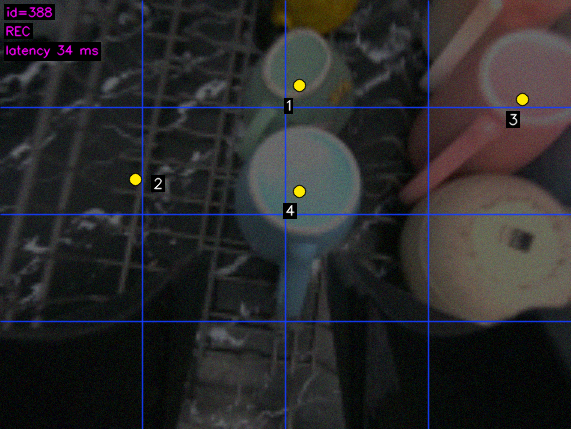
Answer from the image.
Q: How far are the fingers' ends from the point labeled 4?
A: Approximately 4.3 cm
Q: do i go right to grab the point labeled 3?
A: Yes
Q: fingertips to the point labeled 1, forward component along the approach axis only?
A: Approximately 13.2 cm
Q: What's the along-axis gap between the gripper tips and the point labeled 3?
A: Approximately 8.5 cm
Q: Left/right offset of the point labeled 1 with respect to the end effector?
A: 1.9 cm right
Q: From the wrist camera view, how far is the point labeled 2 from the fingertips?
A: Approximately 19.9 cm
